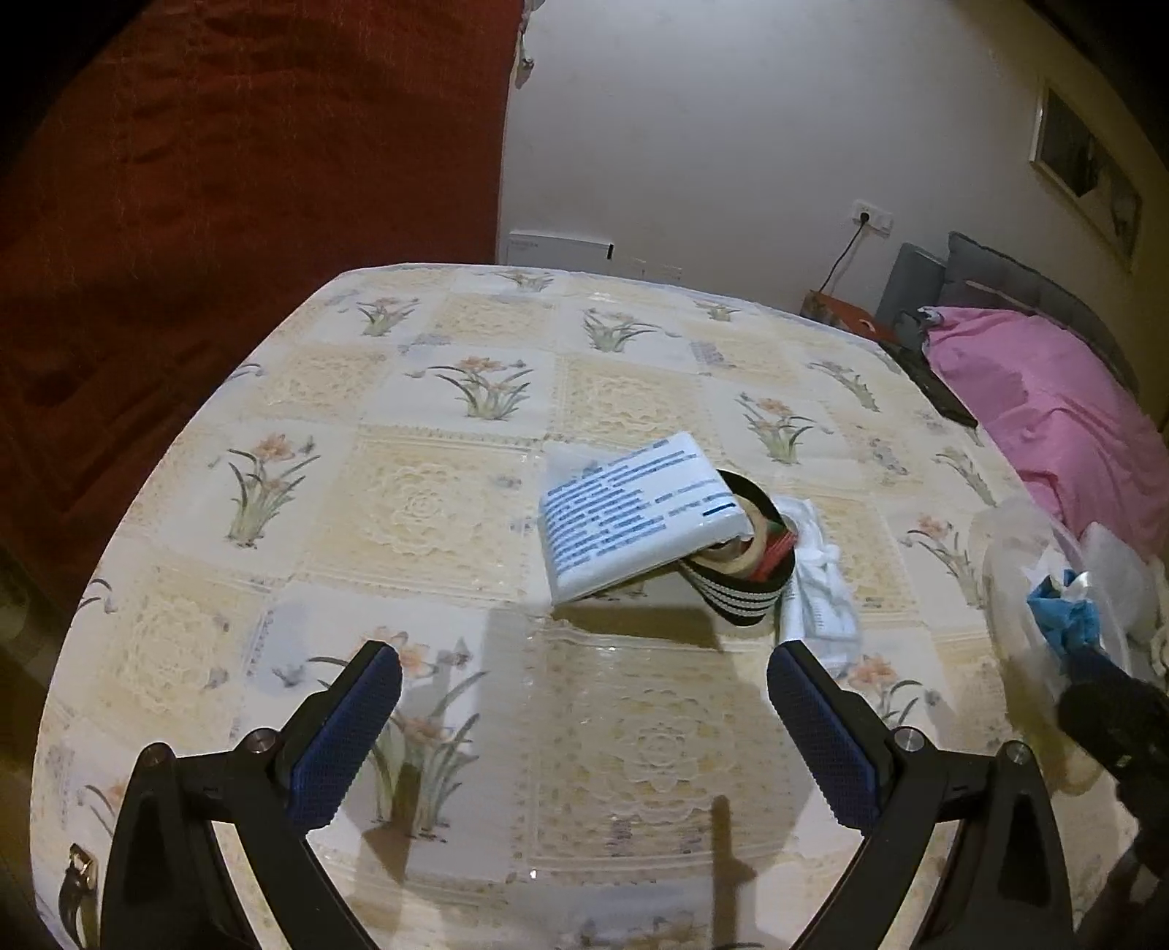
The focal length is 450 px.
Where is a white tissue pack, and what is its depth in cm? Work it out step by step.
Pixel: (655, 506)
Opposite edges: (542, 546), (723, 481)
Apparent span = sqrt((723 - 542)**2 + (546 - 481)**2) = 192 px
Physical span ~ 7.7 cm
Depth = focal length * physical span / apparent span = 450 * 7.7 / 192 = 18.0 cm
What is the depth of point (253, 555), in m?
0.169
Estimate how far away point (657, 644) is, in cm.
17.6
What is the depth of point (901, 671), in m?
0.176
